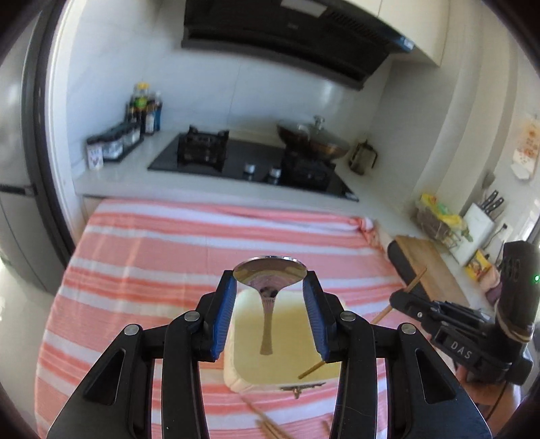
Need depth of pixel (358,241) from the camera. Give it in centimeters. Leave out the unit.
62.3
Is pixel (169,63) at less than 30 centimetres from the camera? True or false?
false
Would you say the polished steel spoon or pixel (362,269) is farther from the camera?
pixel (362,269)
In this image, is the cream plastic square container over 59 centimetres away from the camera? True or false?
false
